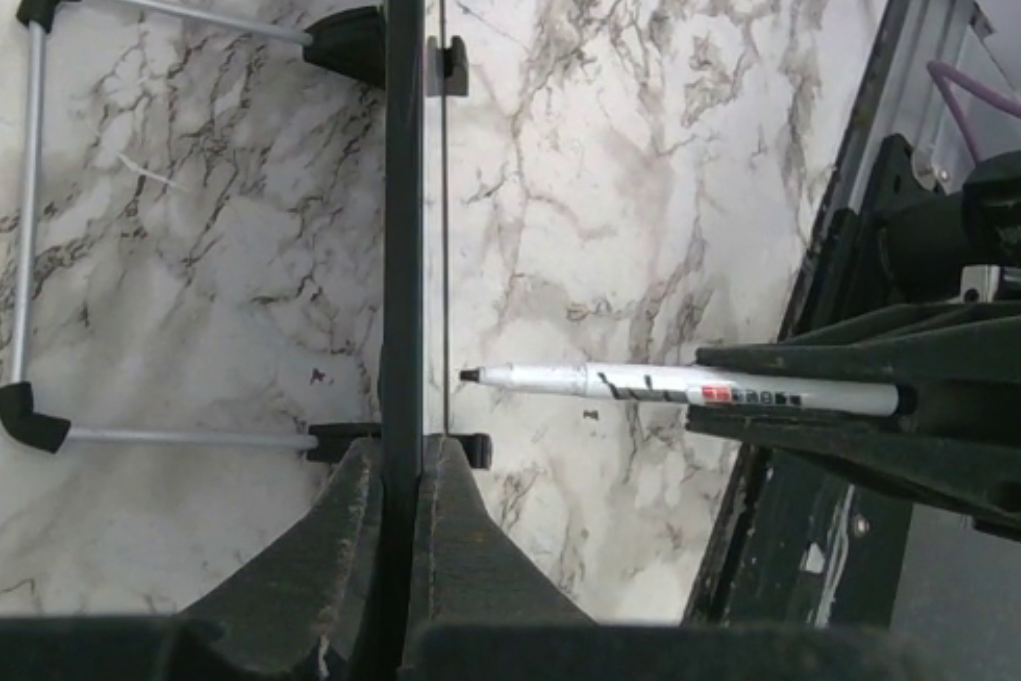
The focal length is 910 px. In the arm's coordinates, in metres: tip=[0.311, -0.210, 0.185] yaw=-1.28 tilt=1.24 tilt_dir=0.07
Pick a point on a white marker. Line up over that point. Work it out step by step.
White marker: pixel (617, 382)
Where the gripper would land: (133, 540)
Gap right in the image ≈ 0.093 m
Gap up in the image ≈ 0.037 m
Image right, in the arm's axes = (cos(yaw), sin(yaw)) = (cos(-1.28), sin(-1.28)) = (0.287, -0.958)
Image up, in the arm's axes = (-sin(yaw), cos(yaw)) = (0.958, 0.287)
Move = gap right × image right + gap up × image up = 0.093 × (0.287, -0.958) + 0.037 × (0.958, 0.287) = (0.062, -0.078) m
Target = tip + move = (0.311, -0.210) + (0.062, -0.078) = (0.373, -0.288) m
Distance to move = √(0.062² + (-0.078)²) = 0.100 m
Lined up before moving (within 0.02 m)? 0.100 ≥ 0.02, so no
